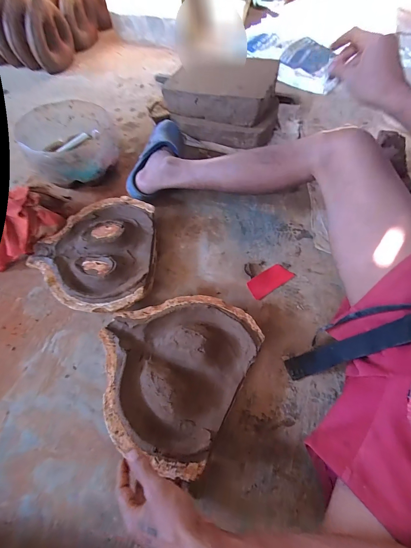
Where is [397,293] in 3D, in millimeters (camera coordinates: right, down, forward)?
(299, 31, 398)

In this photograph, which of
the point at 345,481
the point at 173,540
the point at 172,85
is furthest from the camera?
the point at 172,85

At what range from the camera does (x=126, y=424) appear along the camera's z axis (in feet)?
1.249

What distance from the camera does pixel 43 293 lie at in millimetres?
551

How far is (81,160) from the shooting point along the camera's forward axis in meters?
0.626

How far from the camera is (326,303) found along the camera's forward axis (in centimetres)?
54.2

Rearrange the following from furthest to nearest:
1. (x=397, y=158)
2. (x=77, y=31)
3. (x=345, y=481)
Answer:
(x=77, y=31)
(x=397, y=158)
(x=345, y=481)

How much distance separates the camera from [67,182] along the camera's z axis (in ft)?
2.198

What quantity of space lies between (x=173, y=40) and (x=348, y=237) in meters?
1.261

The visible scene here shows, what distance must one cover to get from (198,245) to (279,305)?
0.232 m

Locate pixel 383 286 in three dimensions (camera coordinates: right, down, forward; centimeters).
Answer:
(28.6, 2.1, 40.9)

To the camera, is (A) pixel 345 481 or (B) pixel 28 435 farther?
(B) pixel 28 435

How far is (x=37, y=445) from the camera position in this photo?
408 millimetres

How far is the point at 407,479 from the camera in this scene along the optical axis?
289 millimetres

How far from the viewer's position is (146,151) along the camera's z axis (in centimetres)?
64.0

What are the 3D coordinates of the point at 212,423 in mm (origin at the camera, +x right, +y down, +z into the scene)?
(11, 234, 399)

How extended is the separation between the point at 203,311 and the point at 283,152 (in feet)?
1.177

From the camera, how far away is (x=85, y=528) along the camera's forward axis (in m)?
0.362

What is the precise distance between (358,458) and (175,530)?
23.8cm

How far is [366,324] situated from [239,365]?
0.721ft

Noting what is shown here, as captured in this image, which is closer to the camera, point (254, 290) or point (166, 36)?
point (254, 290)

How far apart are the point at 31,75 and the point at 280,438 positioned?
57.71 inches

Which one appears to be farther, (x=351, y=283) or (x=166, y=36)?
(x=166, y=36)
